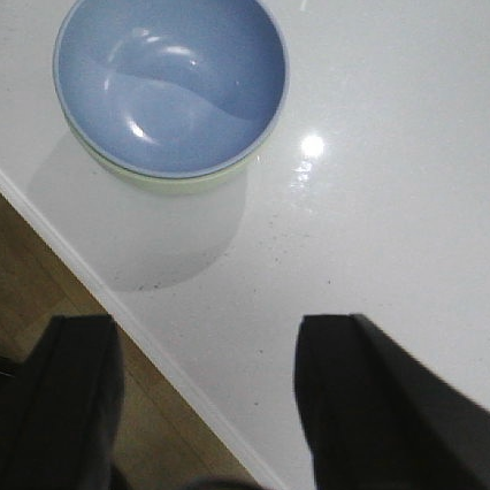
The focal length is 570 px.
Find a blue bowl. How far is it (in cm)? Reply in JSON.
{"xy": [169, 58], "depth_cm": 38.4}
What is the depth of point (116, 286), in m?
0.35
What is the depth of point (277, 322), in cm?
34.3
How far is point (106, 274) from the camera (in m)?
0.35
